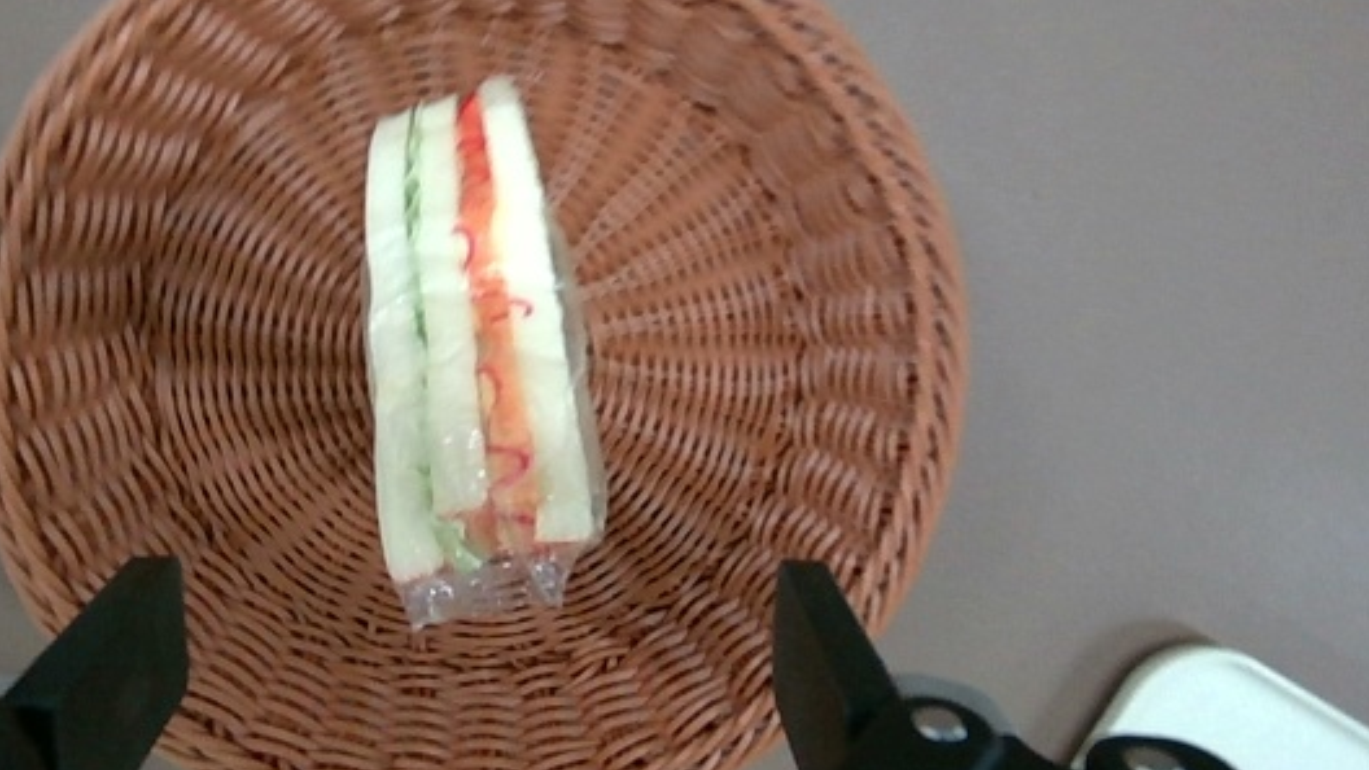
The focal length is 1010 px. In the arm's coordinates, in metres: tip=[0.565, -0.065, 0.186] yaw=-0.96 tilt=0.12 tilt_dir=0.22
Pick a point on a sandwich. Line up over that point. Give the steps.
Sandwich: pixel (480, 359)
Spot straight below the gripper: (493, 478)
Error right in the image ~ -0.003 m
Error up in the image ~ 0.024 m
Image right, in the arm's axes = (cos(yaw), sin(yaw)) = (cos(-0.96), sin(-0.96)) = (0.574, -0.819)
Image up, in the arm's axes = (-sin(yaw), cos(yaw)) = (0.819, 0.574)
Move = error right * image right + error up * image up = -0.003 * (0.574, -0.819) + 0.024 * (0.819, 0.574) = (0.018, 0.016) m
New position = tip + move = (0.565, -0.065) + (0.018, 0.016) = (0.583, -0.049) m
Length of the move = sqrt(0.018**2 + 0.016**2) = 0.024 m
Lined up before the move (within 0.02 m)? 0.024 >= 0.02, so no
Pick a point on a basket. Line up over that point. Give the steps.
Basket: pixel (117, 268)
Spot straight below the gripper: (493, 478)
Error right in the image ~ -0.120 m
Error up in the image ~ 0.041 m
Image right, in the arm's axes = (cos(yaw), sin(yaw)) = (cos(-0.96), sin(-0.96)) = (0.574, -0.819)
Image up, in the arm's axes = (-sin(yaw), cos(yaw)) = (0.819, 0.574)
Move = error right * image right + error up * image up = -0.120 * (0.574, -0.819) + 0.041 * (0.819, 0.574) = (-0.035, 0.122) m
New position = tip + move = (0.565, -0.065) + (-0.035, 0.122) = (0.530, 0.057) m
Length of the move = sqrt((-0.035)**2 + 0.122**2) = 0.127 m
Lined up before the move (within 0.02 m)? 0.127 >= 0.02, so no
